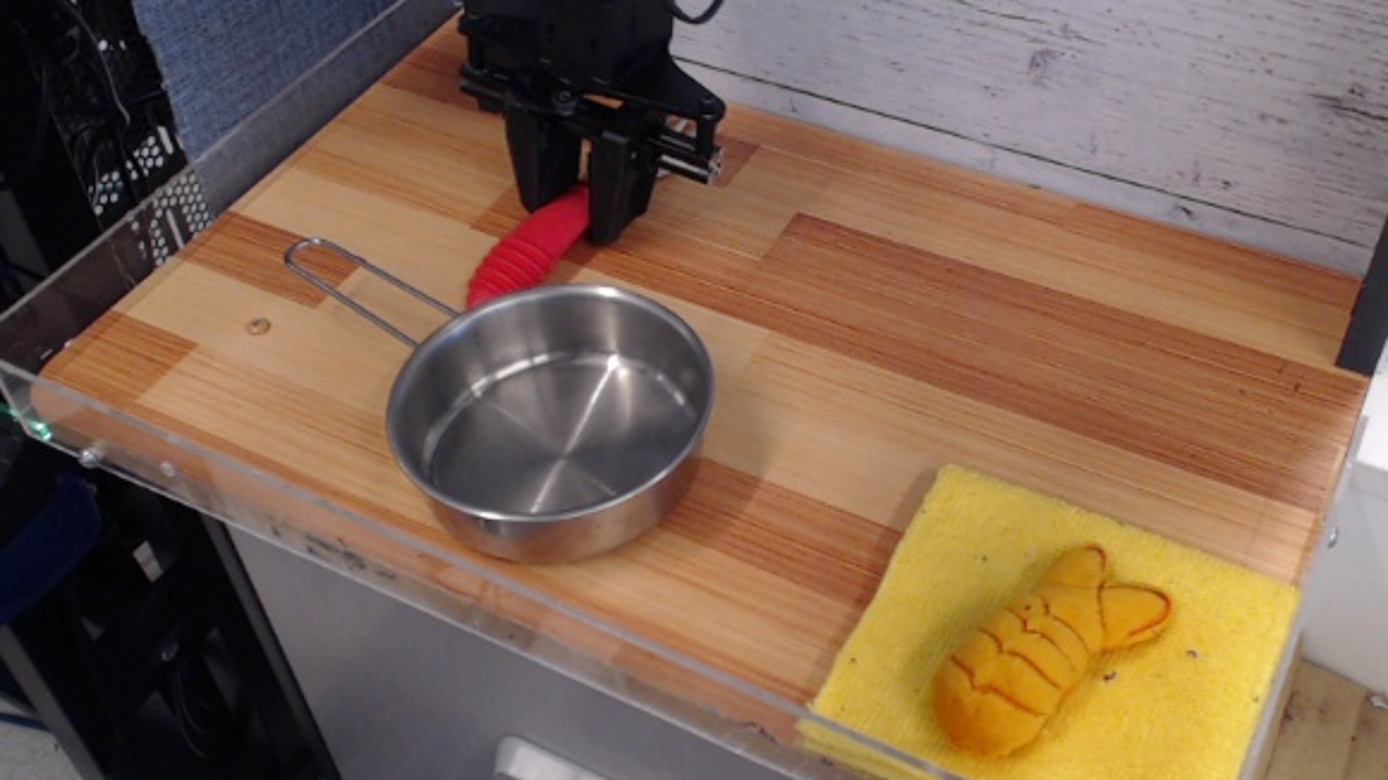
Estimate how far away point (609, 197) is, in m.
0.504
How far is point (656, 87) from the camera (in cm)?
48.7
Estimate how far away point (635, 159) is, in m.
0.492
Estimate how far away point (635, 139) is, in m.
0.488
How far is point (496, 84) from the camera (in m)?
0.512
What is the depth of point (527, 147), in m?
0.506
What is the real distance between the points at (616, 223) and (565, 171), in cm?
3.7
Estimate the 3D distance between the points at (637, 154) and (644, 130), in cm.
0.8
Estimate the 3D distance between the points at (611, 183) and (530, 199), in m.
0.038
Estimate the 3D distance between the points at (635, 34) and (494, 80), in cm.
6.1
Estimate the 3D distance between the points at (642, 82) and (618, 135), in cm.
1.9
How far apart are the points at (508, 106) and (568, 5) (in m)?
0.048
